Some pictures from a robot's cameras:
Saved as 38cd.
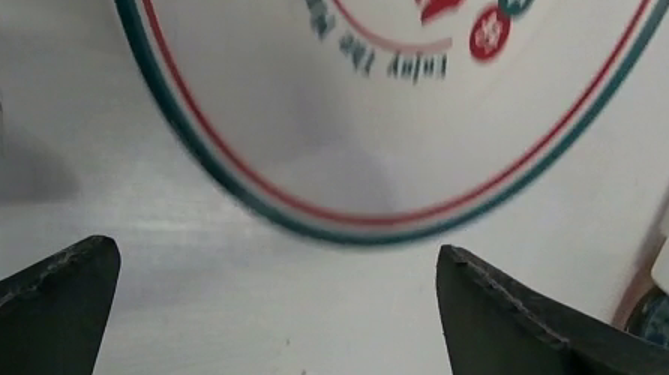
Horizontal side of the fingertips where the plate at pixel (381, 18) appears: right
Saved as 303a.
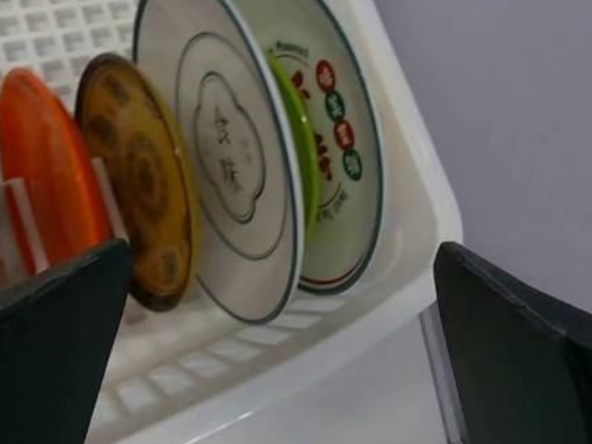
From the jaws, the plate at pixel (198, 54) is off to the left as seen in the photo.
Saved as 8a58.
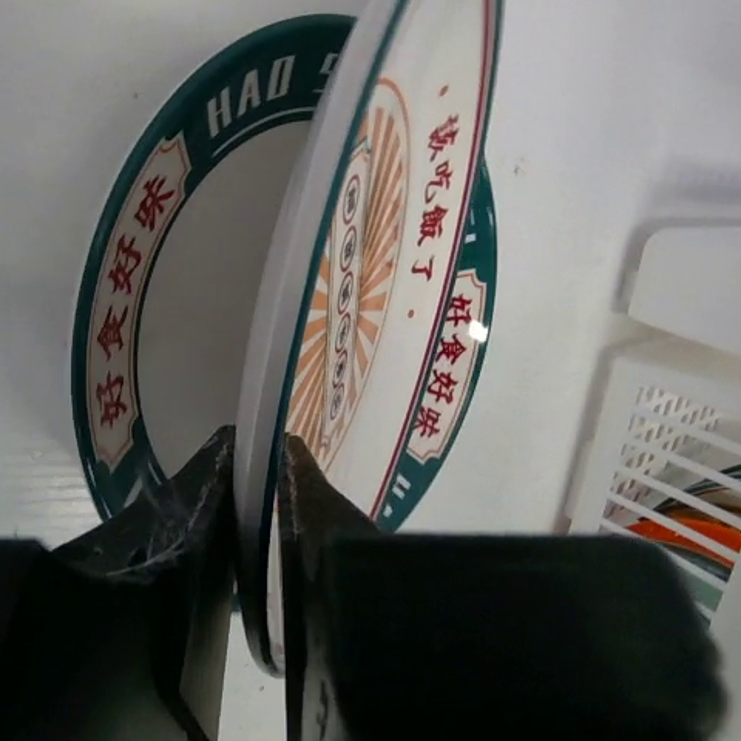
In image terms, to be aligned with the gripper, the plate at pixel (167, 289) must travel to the right.
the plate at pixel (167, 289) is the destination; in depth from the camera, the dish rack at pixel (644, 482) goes closer
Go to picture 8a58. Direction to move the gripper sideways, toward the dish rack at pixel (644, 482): right.
